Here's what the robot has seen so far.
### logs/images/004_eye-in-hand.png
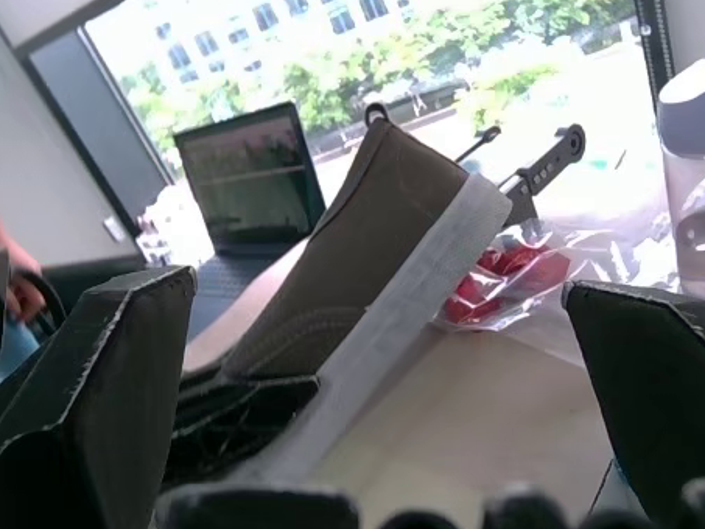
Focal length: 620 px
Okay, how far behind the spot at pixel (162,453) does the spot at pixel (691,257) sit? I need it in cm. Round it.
28
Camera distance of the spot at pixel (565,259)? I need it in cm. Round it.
45
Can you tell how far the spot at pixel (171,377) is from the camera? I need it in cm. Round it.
9
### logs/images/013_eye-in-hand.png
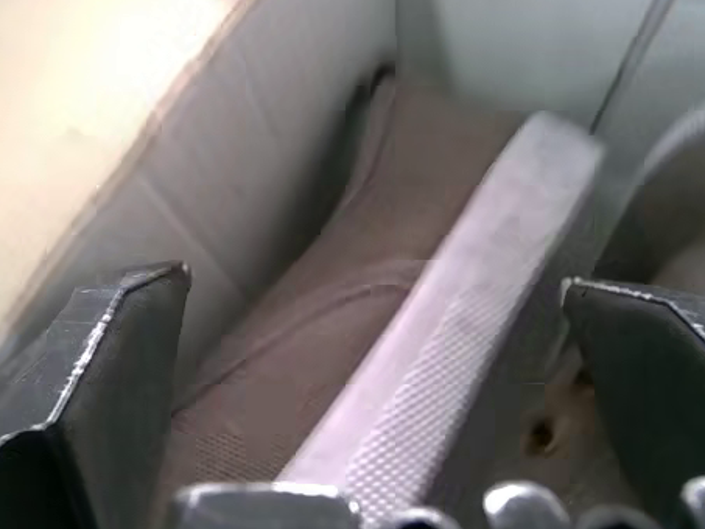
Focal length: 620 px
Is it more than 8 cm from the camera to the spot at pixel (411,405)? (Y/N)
Y
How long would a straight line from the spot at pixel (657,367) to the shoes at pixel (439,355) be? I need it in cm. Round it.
7
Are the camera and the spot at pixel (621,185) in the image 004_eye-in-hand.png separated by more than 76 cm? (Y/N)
N
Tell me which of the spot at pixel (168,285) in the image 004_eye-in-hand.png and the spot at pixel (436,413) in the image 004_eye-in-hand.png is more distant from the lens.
spot at pixel (436,413) in the image 004_eye-in-hand.png
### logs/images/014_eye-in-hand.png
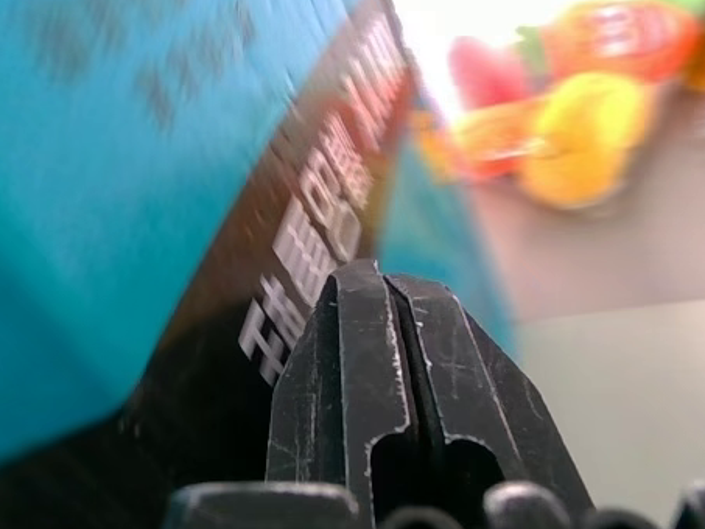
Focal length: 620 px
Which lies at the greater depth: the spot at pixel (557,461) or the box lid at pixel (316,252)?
box lid at pixel (316,252)
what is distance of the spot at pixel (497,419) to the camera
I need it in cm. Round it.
6
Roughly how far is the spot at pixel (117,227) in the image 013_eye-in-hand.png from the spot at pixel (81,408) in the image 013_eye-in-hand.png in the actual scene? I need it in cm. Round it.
8
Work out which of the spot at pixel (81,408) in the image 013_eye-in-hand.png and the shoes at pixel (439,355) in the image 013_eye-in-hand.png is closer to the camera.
spot at pixel (81,408) in the image 013_eye-in-hand.png
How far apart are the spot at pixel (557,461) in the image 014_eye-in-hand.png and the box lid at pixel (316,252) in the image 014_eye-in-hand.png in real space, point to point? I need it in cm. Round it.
6
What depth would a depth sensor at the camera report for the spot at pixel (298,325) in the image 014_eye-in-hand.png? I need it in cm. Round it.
10
